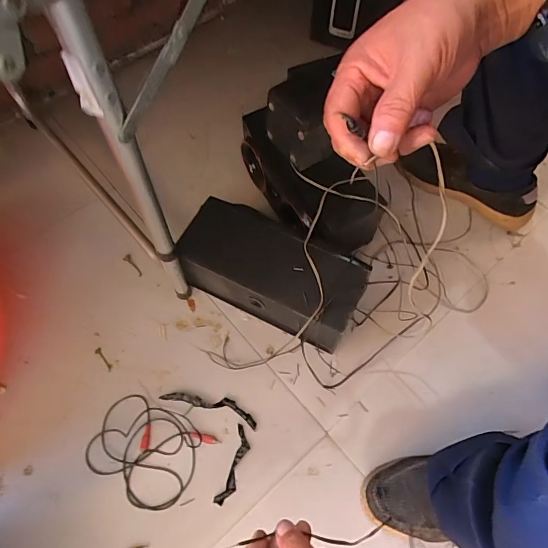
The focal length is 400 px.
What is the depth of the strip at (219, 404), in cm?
61.1
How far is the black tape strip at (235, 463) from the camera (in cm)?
57.8
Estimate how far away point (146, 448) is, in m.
0.578
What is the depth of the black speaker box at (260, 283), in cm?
64.5
